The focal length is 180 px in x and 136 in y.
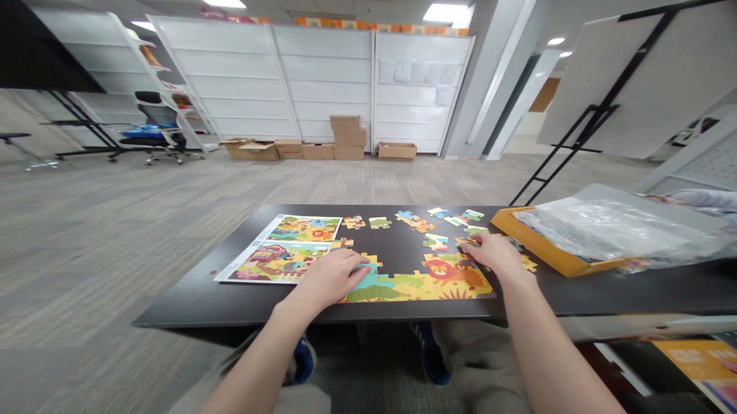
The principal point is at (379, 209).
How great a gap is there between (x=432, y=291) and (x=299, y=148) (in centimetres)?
295.5

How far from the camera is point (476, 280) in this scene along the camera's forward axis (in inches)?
13.29

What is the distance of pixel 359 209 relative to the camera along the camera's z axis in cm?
158.7

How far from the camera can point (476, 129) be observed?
2.536 metres

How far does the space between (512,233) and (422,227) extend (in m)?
0.229

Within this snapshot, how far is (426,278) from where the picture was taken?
33.7 centimetres

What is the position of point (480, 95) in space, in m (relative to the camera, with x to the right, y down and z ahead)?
(1.265, -1.891, 2.232)

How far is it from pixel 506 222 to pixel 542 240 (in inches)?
3.94

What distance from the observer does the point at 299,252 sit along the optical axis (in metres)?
0.388

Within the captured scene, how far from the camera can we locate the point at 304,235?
1.443 feet

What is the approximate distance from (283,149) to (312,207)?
65.83 inches

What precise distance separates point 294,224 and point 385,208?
1.198 m

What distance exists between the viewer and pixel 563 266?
35.2 cm

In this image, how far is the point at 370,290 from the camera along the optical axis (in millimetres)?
314

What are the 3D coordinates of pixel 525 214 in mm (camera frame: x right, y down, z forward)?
(387, 15, 473)

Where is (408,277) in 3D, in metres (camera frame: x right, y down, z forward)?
(0.055, 0.169, 0.337)

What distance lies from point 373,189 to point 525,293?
1683 mm

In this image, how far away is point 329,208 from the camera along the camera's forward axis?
1605 millimetres
